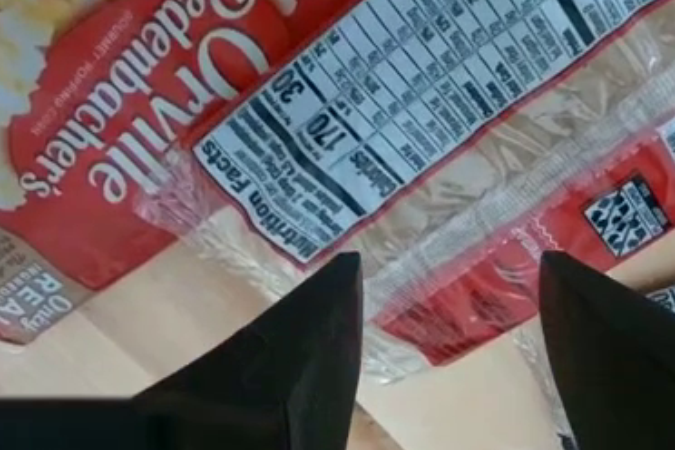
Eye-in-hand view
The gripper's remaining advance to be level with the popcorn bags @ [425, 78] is 1.1 in.
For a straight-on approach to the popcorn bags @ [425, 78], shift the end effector 0.2 in to the left and 1.2 in up.
